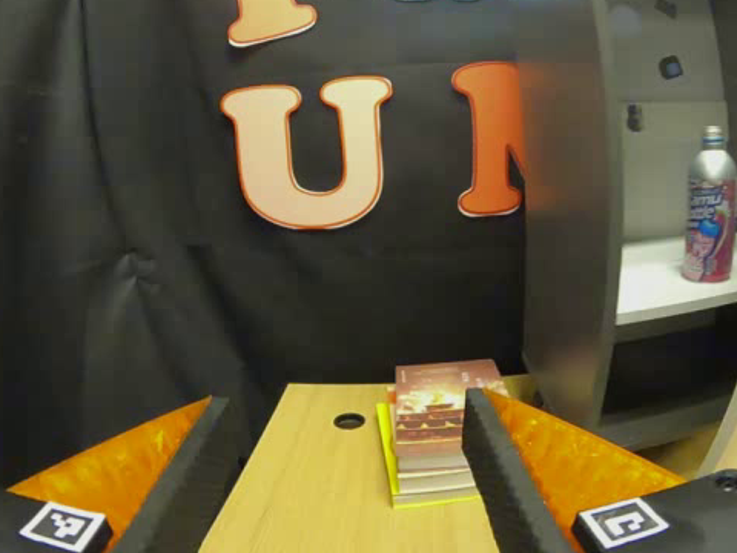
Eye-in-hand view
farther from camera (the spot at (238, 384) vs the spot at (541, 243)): The spot at (238, 384)
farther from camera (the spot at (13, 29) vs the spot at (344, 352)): The spot at (344, 352)
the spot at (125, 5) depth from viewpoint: 78.7 centimetres
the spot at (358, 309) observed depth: 98.2 centimetres
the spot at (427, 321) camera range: 97.5 centimetres
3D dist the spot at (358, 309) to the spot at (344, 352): 11.5 centimetres
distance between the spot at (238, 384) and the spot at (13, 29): 95.8 centimetres
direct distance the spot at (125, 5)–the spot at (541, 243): 96.6 centimetres
